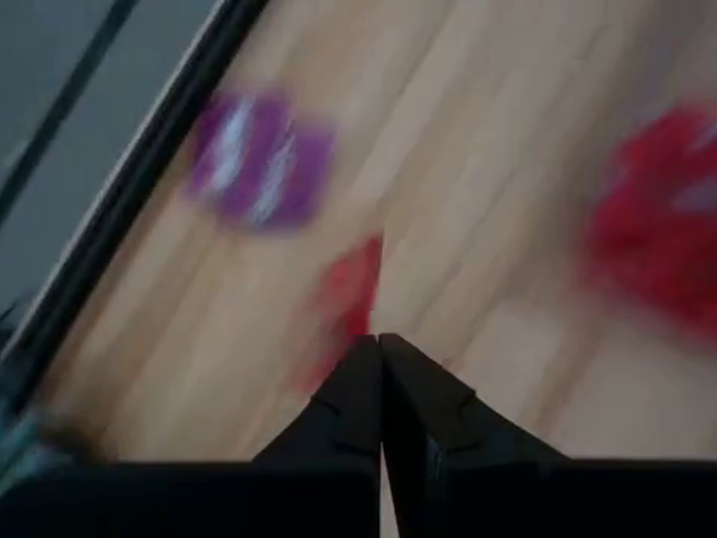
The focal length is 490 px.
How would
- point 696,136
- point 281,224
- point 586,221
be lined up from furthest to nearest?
1. point 281,224
2. point 586,221
3. point 696,136

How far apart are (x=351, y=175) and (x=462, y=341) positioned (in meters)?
0.131

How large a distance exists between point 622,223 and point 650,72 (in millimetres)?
111

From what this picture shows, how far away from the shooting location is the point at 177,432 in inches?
12.53

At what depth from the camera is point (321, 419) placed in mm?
68

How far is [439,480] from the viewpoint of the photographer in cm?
6.2

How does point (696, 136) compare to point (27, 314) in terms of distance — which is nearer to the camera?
point (696, 136)

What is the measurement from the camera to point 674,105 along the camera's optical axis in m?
0.308

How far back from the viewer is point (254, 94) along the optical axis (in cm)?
35.4

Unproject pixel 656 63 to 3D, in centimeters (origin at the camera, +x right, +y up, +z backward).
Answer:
(18.6, 12.8, -31.4)

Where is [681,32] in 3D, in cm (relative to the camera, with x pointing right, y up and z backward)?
(20.1, 14.8, -31.5)

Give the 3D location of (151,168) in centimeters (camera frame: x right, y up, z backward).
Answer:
(-15.0, 7.3, -34.2)

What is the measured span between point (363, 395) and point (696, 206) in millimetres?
264

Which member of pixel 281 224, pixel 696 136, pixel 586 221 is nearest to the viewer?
pixel 696 136

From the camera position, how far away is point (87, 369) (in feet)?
1.103

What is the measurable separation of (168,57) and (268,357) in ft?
4.410

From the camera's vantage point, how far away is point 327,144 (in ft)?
1.101

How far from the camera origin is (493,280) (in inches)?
12.03

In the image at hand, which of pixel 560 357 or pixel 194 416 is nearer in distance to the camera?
pixel 560 357

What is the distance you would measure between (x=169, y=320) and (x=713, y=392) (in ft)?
1.100

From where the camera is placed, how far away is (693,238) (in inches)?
10.56

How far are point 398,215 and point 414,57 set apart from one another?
114mm

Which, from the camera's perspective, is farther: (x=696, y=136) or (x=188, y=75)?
(x=188, y=75)
